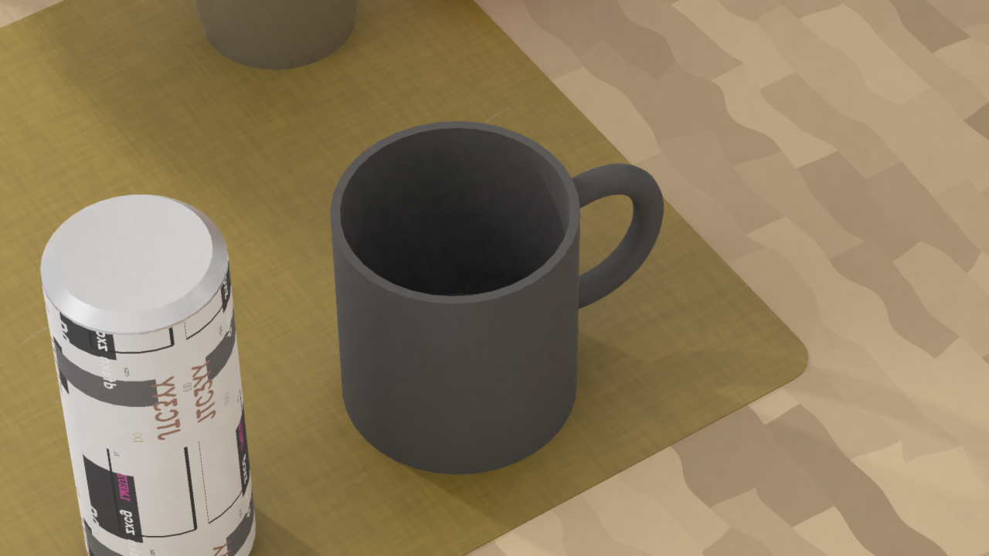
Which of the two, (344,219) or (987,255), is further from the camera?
(987,255)

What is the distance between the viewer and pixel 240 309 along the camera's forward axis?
108.6cm

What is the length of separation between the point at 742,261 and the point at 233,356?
0.222 meters

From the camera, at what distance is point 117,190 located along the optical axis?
1.123 m

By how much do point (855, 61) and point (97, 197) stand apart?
0.273m

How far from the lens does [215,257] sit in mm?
922

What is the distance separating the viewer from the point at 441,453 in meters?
1.032

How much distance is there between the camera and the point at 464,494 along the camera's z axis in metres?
1.033

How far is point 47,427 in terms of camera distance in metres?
1.053

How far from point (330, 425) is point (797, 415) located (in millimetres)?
151

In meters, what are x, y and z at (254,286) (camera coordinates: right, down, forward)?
(-0.080, 0.003, 1.093)

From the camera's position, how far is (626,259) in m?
1.059

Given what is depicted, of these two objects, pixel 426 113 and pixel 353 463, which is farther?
pixel 426 113

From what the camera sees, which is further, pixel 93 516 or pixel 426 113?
pixel 426 113

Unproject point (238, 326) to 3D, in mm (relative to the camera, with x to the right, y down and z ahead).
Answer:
(-85, 16, 1081)

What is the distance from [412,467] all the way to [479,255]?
7.7 cm

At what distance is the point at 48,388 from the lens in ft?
3.491
